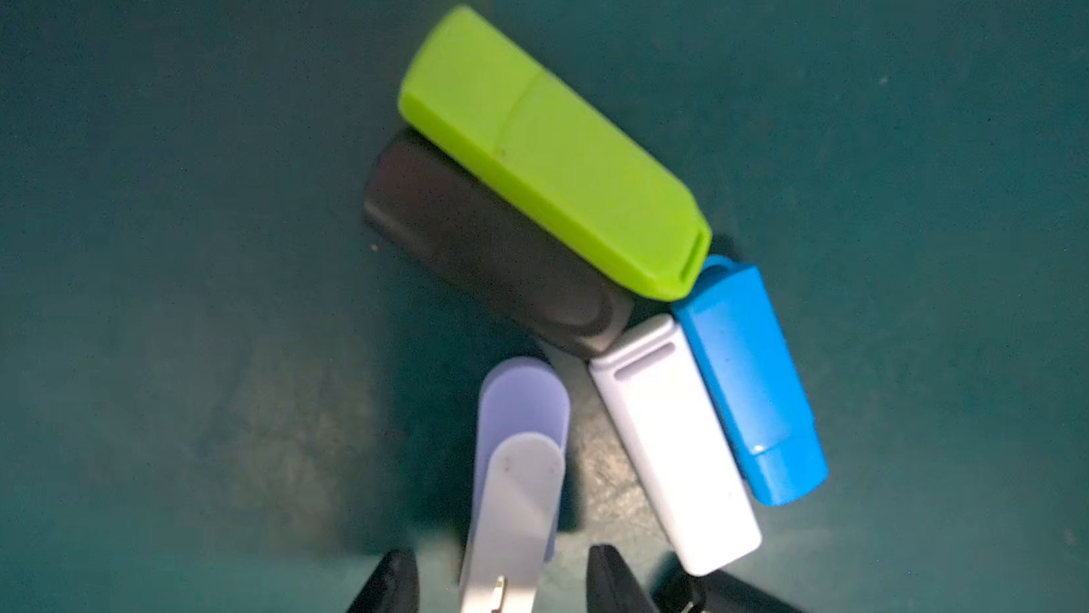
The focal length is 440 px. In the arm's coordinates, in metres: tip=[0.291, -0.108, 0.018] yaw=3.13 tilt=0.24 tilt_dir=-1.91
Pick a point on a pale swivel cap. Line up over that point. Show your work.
Pale swivel cap: pixel (513, 491)
Spot straight below the gripper: (507, 538)
Offset right in the picture: about 0.001 m
Offset up in the picture: about 0.015 m
Picture right, in the arm's axes = (cos(yaw), sin(yaw)) = (cos(3.13), sin(3.13)) = (-1.000, 0.012)
Picture up, in the arm's axes = (-sin(yaw), cos(yaw)) = (-0.012, -1.000)
Move = offset right * picture right + offset up * picture up = 0.001 * (-1.000, 0.012) + 0.015 * (-0.012, -1.000) = (-0.001, -0.015) m
Target = tip + move = (0.291, -0.108) + (-0.001, -0.015) = (0.290, -0.123) m
Length of the move = sqrt((-0.001)^2 + (-0.015)^2) = 0.015 m
Lined up to begin with (within 0.02 m)? 0.015 < 0.02, so yes
